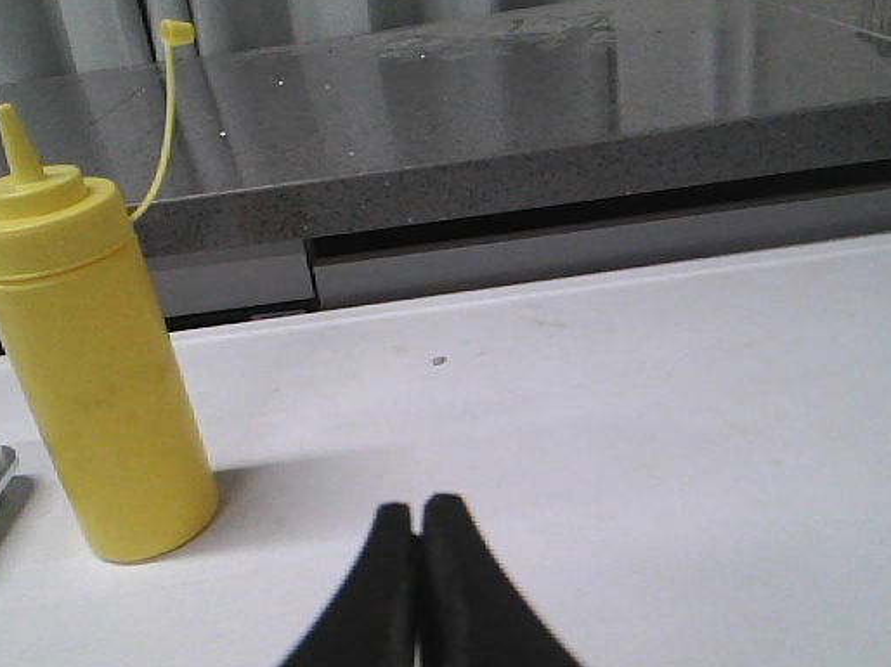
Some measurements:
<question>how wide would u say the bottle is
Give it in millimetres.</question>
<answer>59</answer>
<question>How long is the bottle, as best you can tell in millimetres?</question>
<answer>197</answer>
